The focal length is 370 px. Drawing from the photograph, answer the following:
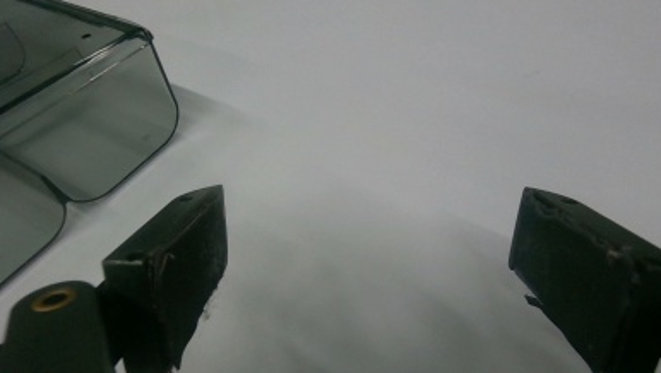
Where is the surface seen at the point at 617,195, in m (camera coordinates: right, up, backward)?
(0.113, -0.004, -0.145)

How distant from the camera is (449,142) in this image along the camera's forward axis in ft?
0.549

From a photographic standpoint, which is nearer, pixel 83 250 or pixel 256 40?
pixel 83 250

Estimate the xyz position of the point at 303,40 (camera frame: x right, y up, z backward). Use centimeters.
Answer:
(-1.6, 9.0, -22.9)

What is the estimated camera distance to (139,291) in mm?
62

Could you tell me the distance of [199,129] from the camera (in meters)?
0.179

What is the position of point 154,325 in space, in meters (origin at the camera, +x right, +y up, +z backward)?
(-0.030, -0.024, -0.064)

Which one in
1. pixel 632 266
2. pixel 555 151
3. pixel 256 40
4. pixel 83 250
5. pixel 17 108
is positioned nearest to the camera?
pixel 632 266

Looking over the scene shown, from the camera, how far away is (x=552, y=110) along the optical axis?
7.04 inches

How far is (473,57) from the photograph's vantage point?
210mm

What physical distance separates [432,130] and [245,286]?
0.352 feet

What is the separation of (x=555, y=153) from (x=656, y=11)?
0.165m

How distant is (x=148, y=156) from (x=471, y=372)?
15.0cm

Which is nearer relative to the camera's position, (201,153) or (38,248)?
(38,248)

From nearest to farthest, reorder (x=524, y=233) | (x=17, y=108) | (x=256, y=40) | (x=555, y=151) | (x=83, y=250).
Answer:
(x=524, y=233), (x=17, y=108), (x=83, y=250), (x=555, y=151), (x=256, y=40)

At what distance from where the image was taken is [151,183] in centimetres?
15.7

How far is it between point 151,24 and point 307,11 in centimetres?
10.4

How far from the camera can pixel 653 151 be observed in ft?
0.522

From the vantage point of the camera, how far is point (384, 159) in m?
0.162

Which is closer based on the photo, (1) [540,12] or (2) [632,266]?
(2) [632,266]

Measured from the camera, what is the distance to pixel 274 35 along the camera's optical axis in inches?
9.23

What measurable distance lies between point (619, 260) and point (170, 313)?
3.11 inches

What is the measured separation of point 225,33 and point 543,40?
194 millimetres
